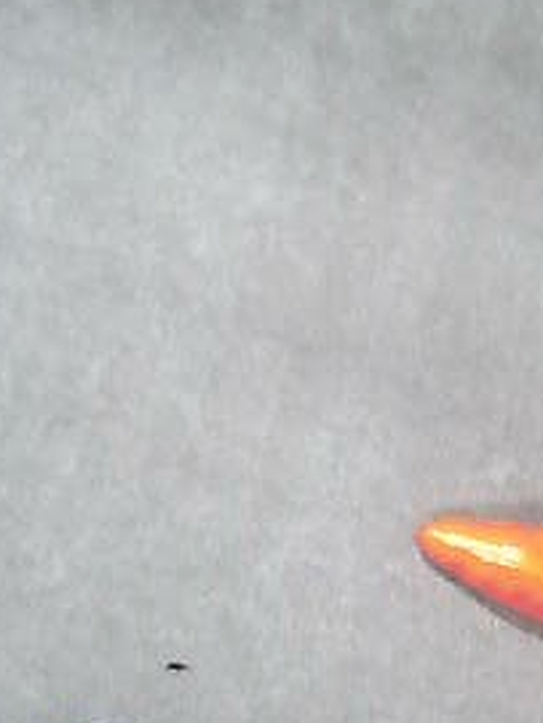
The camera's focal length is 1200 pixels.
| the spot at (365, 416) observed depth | 0.378 metres |
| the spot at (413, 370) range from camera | 0.385 metres |
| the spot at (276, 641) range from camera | 0.353 metres |
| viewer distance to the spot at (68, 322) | 0.359 metres |
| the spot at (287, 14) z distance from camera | 0.403 metres |
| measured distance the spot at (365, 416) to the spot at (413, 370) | 0.023 metres |
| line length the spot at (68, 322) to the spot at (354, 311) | 0.090 metres |
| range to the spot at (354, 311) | 0.385 metres |
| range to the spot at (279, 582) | 0.357 metres |
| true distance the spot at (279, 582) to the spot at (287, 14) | 0.187 metres |
